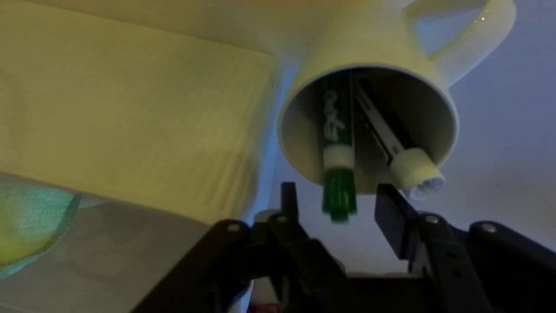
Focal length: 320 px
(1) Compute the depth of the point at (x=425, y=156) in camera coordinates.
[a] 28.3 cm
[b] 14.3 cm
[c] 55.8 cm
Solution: [b]
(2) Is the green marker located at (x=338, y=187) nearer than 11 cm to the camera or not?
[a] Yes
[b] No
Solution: [b]
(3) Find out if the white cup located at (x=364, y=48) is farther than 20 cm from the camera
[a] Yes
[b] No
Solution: [b]
